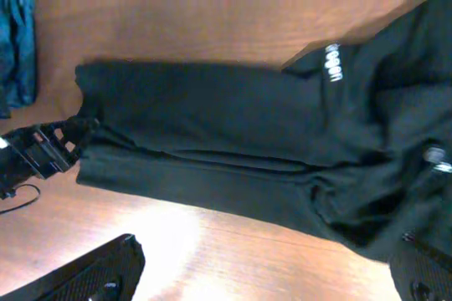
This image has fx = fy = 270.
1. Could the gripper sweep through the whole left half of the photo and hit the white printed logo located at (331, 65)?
No
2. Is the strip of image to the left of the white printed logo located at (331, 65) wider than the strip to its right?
Yes
